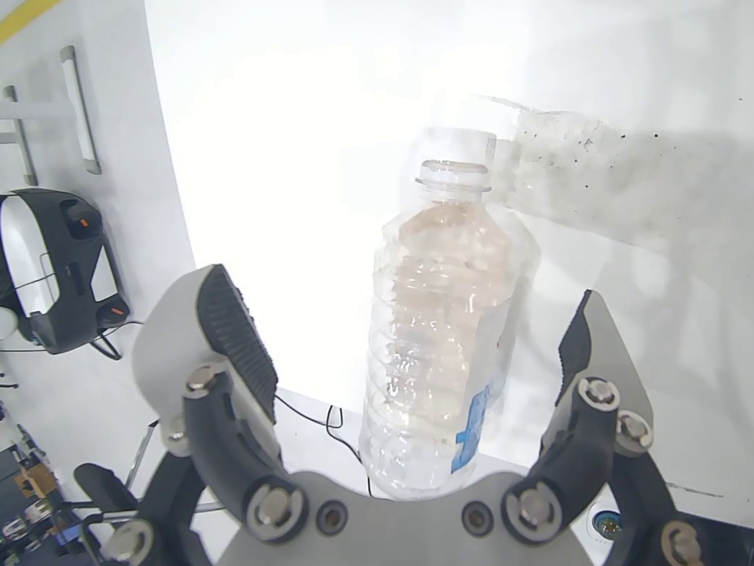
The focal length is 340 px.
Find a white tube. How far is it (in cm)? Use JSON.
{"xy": [69, 64], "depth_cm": 118.2}
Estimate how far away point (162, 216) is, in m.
1.25
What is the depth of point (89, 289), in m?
1.38
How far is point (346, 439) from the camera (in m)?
1.24
